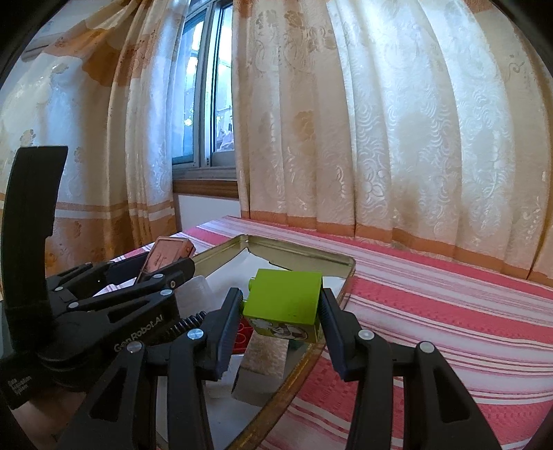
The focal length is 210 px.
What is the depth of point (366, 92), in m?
0.322
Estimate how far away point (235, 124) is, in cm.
52.2
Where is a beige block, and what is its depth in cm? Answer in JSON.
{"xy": [266, 363], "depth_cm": 10.8}
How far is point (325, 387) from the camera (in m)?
0.152
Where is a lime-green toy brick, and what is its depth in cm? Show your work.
Location: (283, 299)
Opposite edges: (243, 303), (317, 308)
Apparent size = √((317 - 243)² + (308 - 303)²) = 74 px
Actual size ≈ 3.8 cm
Depth = focal length · actual size / apparent size = 210 · 3.8 / 74 = 10.8 cm
